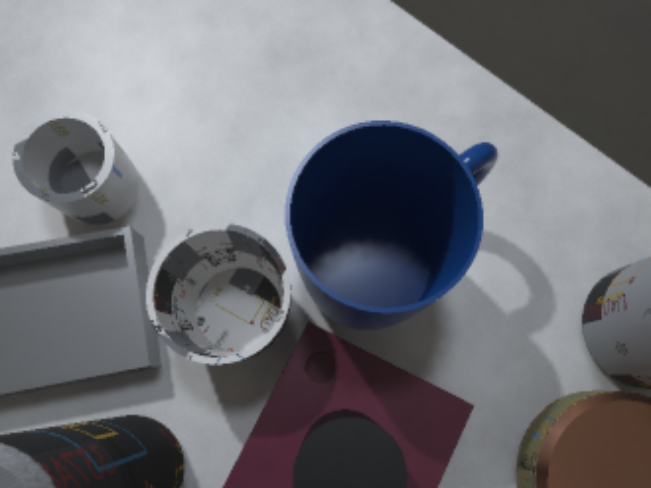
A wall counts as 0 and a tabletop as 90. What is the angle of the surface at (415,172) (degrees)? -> ~1 deg.
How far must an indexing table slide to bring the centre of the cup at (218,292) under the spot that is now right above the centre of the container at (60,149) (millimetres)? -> ~103mm.
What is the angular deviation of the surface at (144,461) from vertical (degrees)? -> ~0 deg.
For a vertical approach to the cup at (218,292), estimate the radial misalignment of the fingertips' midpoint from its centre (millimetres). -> ~99mm.
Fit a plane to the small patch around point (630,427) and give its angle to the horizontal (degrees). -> ~0 deg.
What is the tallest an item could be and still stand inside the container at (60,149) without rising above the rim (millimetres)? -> ~36mm.
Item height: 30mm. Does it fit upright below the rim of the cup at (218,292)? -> Yes.
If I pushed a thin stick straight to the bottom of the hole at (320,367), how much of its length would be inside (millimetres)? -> ~8mm.
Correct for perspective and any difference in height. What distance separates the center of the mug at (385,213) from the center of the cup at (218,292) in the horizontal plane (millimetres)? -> ~72mm.
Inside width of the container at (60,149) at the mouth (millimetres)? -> ~38mm.
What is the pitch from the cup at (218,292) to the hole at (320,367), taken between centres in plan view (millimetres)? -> ~53mm.
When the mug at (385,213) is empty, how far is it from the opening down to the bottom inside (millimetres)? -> ~89mm.
